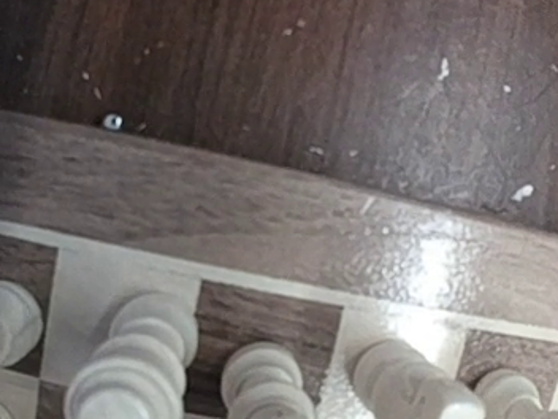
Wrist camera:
Q: Work out how far the surface at (x=354, y=294) is from the surface at (x=279, y=48).
A: about 2.5 inches
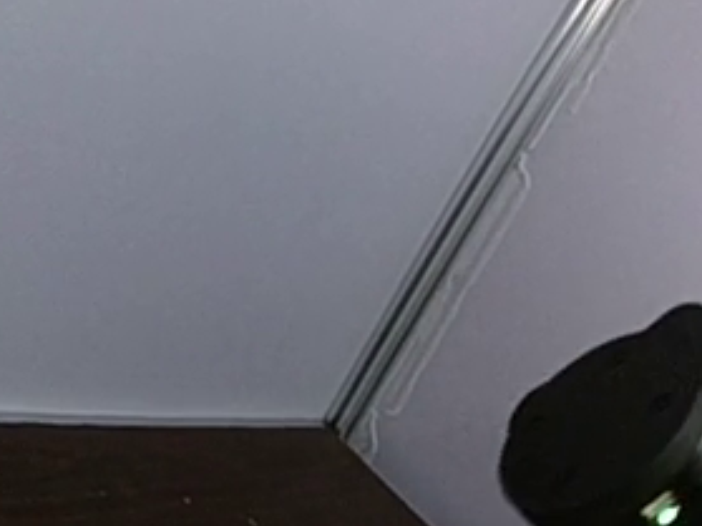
Q: Work out how far the surface at (x=484, y=147) is from the surface at (x=373, y=217).
A: about 6.1 inches
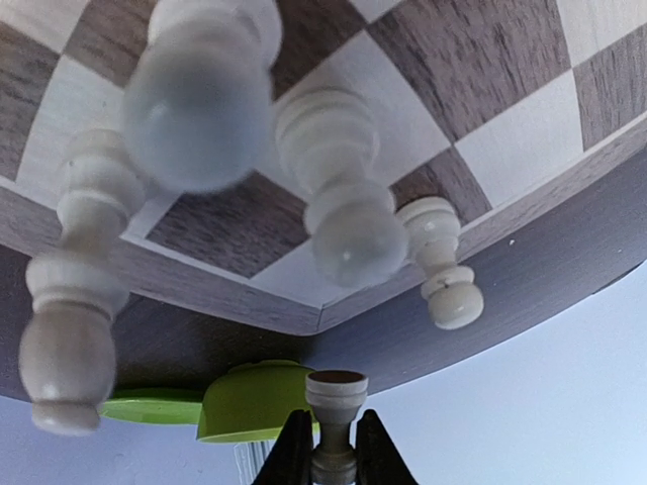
Q: Work out how far the surface at (x=482, y=353) is from the surface at (x=502, y=299).
A: about 9.1 inches
